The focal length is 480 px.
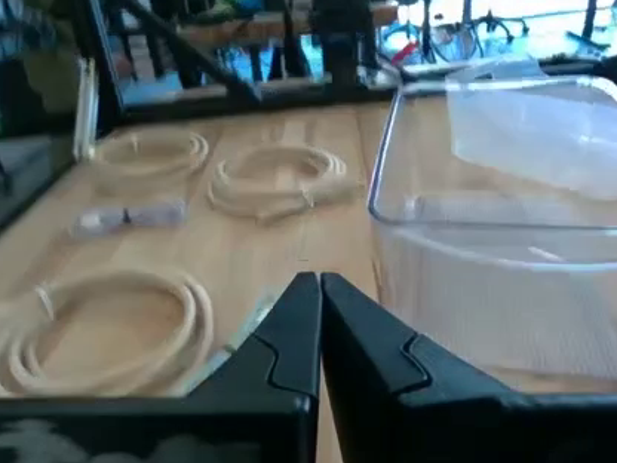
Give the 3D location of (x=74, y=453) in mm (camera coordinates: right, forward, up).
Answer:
(-17, 35, -16)

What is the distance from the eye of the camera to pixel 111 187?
0.532 meters

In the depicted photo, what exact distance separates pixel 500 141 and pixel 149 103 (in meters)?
0.531

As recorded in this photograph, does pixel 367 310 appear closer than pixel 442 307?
Yes

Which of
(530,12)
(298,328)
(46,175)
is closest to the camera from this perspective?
(298,328)

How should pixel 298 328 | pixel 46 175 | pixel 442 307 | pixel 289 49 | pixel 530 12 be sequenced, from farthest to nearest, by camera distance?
pixel 530 12
pixel 289 49
pixel 46 175
pixel 442 307
pixel 298 328

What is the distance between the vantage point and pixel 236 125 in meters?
0.671

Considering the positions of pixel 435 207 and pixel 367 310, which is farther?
pixel 435 207

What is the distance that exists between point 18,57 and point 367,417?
2.943ft

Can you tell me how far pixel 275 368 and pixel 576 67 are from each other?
763mm

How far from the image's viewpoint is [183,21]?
1.657m

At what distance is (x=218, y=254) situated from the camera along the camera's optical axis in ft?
1.292

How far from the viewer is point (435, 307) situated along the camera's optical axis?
31.4 cm

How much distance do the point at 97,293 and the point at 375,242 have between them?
216 mm

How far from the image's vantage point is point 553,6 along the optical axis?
402.0cm

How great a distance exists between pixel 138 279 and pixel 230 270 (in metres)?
0.069

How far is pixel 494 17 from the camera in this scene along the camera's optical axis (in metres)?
4.015

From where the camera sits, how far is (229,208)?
1.512 ft

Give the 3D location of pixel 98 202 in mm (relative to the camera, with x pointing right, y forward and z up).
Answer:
(-224, 501, 31)

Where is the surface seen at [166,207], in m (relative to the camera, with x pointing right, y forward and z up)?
(-0.136, 0.454, 0.023)

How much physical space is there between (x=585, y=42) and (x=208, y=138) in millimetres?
4135

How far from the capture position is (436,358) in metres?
0.070

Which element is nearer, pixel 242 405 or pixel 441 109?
pixel 242 405
